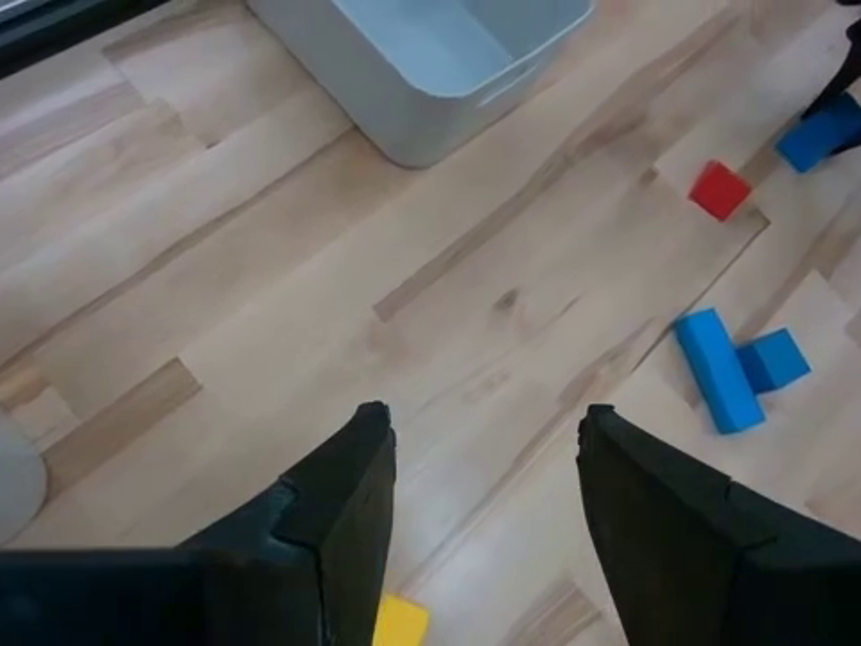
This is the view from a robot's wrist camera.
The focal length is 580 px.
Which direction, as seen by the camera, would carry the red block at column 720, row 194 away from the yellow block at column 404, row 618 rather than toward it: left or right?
Right.
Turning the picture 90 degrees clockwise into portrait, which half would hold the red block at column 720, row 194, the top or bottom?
Bottom.
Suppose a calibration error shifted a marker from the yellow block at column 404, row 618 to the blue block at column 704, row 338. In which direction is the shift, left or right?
Right.
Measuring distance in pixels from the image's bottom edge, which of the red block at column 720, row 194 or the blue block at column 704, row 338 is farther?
The red block.
